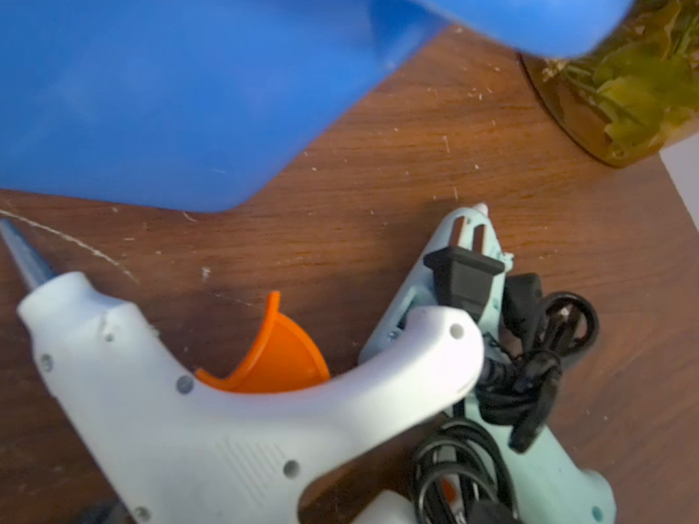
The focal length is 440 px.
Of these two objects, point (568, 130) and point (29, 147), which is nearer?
point (29, 147)

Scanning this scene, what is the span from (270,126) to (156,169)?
0.037 m

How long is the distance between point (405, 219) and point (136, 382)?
0.141 metres

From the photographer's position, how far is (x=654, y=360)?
0.299 meters

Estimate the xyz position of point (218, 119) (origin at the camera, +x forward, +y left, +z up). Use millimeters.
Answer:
(98, 31, 31)

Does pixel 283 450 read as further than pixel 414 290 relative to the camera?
No

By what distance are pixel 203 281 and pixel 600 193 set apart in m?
0.297

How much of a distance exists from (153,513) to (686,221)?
17.84 inches

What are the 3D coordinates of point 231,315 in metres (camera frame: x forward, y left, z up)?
(0.148, 0.042, -0.018)

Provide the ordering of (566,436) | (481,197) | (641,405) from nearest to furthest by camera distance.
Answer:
1. (566,436)
2. (481,197)
3. (641,405)

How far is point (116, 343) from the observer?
101mm

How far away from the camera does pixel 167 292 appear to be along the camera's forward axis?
138mm

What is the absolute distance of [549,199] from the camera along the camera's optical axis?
11.46 inches

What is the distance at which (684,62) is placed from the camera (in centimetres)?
30.5

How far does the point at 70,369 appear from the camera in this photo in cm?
9.9

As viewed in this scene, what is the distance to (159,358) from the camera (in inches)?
4.13

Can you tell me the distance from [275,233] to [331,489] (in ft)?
0.284

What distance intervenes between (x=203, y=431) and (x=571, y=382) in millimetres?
203

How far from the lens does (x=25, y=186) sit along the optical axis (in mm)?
115

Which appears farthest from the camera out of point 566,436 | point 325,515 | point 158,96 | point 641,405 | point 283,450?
point 641,405

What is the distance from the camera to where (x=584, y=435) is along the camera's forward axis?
235mm

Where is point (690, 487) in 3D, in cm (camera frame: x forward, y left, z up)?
(27.3, -18.5, -11.6)

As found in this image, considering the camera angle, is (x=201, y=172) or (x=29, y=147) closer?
(x=29, y=147)
